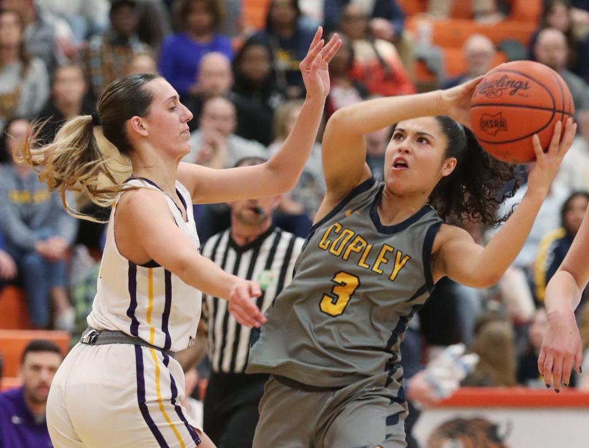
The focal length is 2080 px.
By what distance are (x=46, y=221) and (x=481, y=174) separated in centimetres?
749

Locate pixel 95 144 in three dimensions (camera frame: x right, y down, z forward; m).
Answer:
(-0.69, -0.28, 7.25)

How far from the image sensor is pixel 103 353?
6.76 meters

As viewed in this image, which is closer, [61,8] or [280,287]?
[280,287]

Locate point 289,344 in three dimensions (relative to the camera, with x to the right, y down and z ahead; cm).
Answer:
(-2, 44, 763)

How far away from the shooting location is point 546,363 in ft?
22.6

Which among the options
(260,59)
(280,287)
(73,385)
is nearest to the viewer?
(73,385)

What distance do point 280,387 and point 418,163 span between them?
0.99m

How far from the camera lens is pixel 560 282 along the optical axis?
23.4ft

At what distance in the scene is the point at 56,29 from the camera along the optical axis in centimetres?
1848

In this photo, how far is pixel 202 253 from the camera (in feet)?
36.7

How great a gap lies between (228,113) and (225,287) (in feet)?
33.5

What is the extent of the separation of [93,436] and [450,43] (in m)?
18.7

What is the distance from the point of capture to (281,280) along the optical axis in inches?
410

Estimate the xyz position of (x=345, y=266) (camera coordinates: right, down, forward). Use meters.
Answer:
(0.19, 0.16, 7.63)

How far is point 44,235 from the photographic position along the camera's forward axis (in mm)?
15117

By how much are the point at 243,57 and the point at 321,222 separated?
992 centimetres

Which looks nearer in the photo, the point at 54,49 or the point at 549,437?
the point at 549,437

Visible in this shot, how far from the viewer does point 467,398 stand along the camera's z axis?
13.2m

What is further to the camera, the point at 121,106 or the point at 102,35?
the point at 102,35

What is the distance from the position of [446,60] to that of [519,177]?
15513 millimetres

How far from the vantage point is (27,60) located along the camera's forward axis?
17141 millimetres

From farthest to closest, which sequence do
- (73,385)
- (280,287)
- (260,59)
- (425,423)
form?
1. (260,59)
2. (425,423)
3. (280,287)
4. (73,385)
